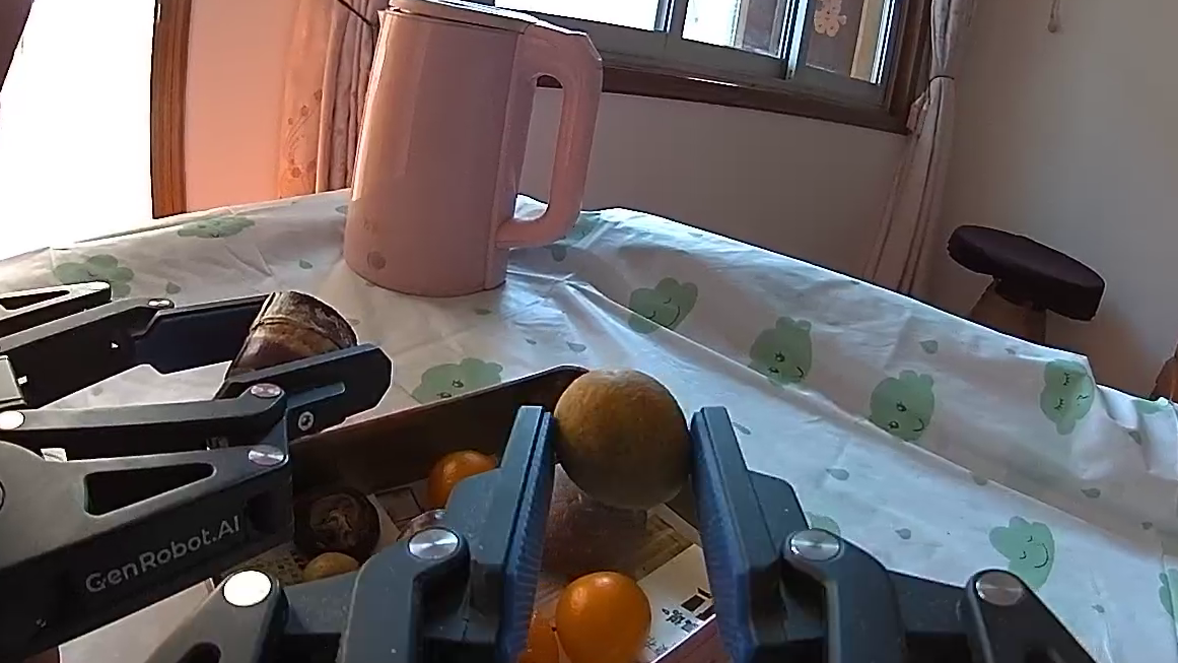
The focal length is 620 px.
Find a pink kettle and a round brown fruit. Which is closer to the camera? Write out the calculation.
Pink kettle: pixel (431, 226), depth ≈ 44.3 cm
Round brown fruit: pixel (622, 433), depth ≈ 10.6 cm
Compare the depths: 10.6 < 44.3
Closer to the camera: round brown fruit
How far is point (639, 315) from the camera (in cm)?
45.4
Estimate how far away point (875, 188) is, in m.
2.183
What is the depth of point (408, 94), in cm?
41.6
